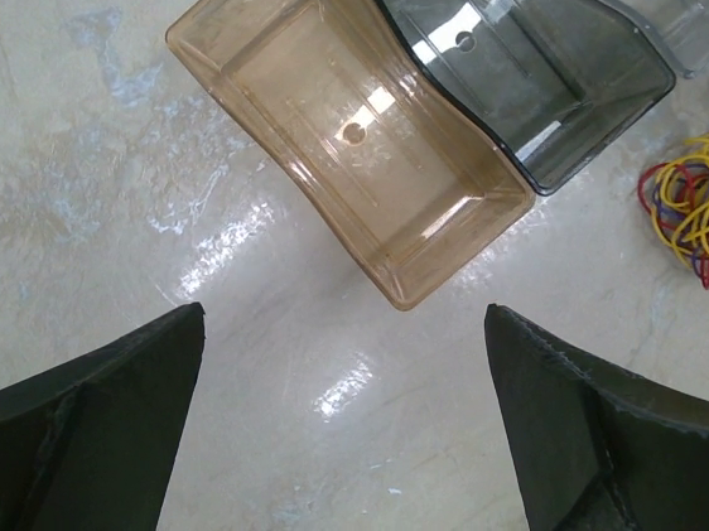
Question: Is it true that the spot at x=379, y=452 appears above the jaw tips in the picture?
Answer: No.

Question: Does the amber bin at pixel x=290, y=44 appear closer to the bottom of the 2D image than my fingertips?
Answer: No.

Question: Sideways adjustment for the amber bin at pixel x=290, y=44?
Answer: 3.4 cm left.

